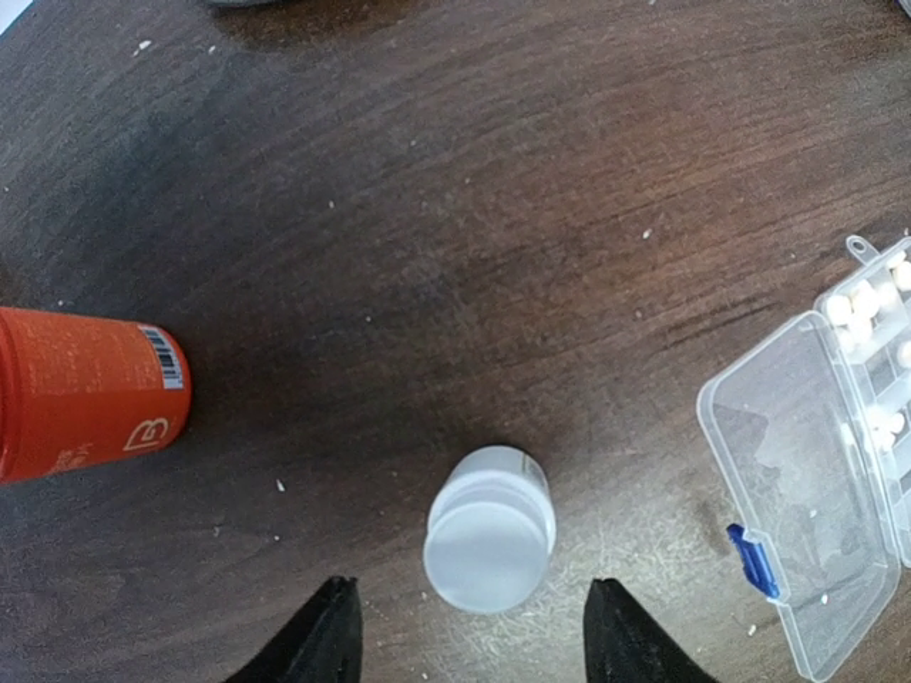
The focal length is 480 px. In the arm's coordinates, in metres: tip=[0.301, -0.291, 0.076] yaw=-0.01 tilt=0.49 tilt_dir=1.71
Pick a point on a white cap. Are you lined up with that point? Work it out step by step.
White cap: at (491, 525)
Where the gripper would land: (476, 592)
Offset right in the picture ≈ 0.004 m
Offset up in the picture ≈ 0.016 m
Picture right, in the arm's axes = (cos(yaw), sin(yaw)) = (cos(-0.01), sin(-0.01)) = (1.000, -0.010)
Picture up, in the arm's axes = (-sin(yaw), cos(yaw)) = (0.010, 1.000)
Move = offset right * picture right + offset up * picture up = 0.004 * (1.000, -0.010) + 0.016 * (0.010, 1.000) = (0.004, 0.016) m
Target = tip + move = (0.301, -0.291) + (0.004, 0.016) = (0.305, -0.275) m
Length of the move = sqrt(0.004^2 + 0.016^2) = 0.016 m
Lined up (within 0.02 m)? 0.016 < 0.02, so yes
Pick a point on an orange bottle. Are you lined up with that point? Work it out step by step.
Orange bottle: at (93, 387)
Where the gripper would land: (476, 592)
Offset right in the picture ≈ -0.115 m
Offset up in the picture ≈ 0.044 m
Picture right, in the arm's axes = (cos(yaw), sin(yaw)) = (cos(-0.01), sin(-0.01)) = (1.000, -0.010)
Picture up, in the arm's axes = (-sin(yaw), cos(yaw)) = (0.010, 1.000)
Move = offset right * picture right + offset up * picture up = -0.115 * (1.000, -0.010) + 0.044 * (0.010, 1.000) = (-0.115, 0.045) m
Target = tip + move = (0.301, -0.291) + (-0.115, 0.045) = (0.186, -0.246) m
Length of the move = sqrt((-0.115)^2 + 0.045^2) = 0.123 m
Lined up (within 0.02 m)? 0.123 >= 0.02, so no
